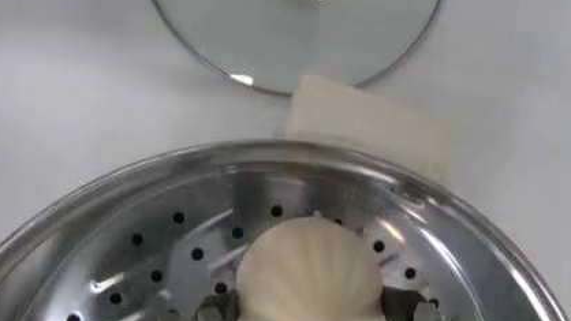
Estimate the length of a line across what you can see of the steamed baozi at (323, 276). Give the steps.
True size: about 7.8 cm
Edges: (235, 279), (381, 275)
Size in pixels = sqrt((381 - 235)^2 + (279 - 275)^2) = 146 px
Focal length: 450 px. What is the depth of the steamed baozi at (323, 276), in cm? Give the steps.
Distance = focal length * true size / size in pixels = 450 * 7.8 / 146 = 24.0 cm
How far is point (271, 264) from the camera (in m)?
0.24
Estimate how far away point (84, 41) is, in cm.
38.9
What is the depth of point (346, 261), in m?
0.24
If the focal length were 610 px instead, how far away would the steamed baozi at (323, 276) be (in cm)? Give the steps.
Distance = focal length * true size / size in pixels = 610 * 7.8 / 146 = 32.6 cm
